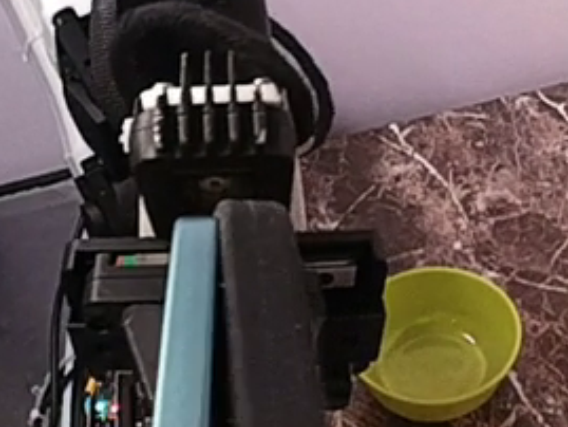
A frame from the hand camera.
<question>Work out how far the spot at x=480, y=301 is from the camera's viewpoint.
[1] 32.9in
[2] 18.9in</question>
<answer>2</answer>
<question>Which one's nearer, the spot at x=480, y=138 or the spot at x=480, y=303?
[1] the spot at x=480, y=138
[2] the spot at x=480, y=303</question>
<answer>2</answer>
<question>Out of the spot at x=556, y=383 and the spot at x=431, y=9, which is closer in?
[1] the spot at x=431, y=9
[2] the spot at x=556, y=383</question>
<answer>2</answer>
